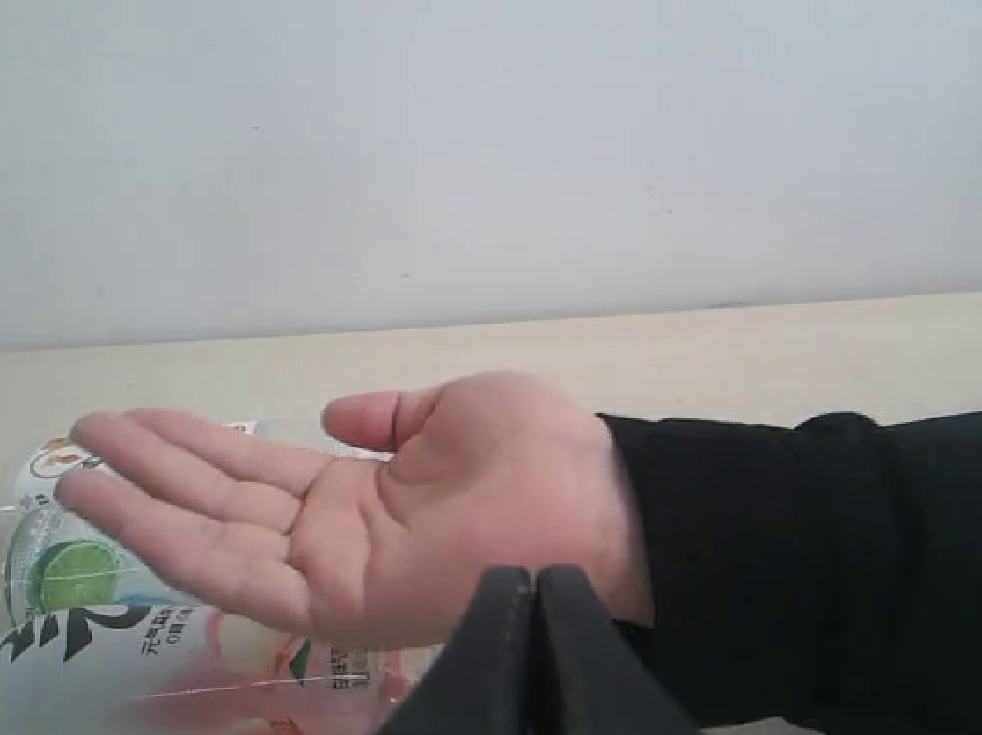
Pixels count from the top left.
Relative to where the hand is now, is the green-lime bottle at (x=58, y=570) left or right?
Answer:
left
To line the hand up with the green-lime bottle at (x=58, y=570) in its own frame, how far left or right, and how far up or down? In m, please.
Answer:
left by 0.197 metres / down by 0.128 metres
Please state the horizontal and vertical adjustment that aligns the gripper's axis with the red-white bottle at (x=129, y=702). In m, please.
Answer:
left by 0.141 metres / down by 0.139 metres
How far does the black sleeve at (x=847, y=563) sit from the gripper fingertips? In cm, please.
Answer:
11.7 centimetres
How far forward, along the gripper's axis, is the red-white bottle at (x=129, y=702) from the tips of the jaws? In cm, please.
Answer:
15.2 centimetres
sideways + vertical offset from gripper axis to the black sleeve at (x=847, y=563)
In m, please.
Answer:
right by 0.076 metres / down by 0.039 metres
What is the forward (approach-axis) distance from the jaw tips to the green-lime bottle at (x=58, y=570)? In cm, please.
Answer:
22.1 centimetres
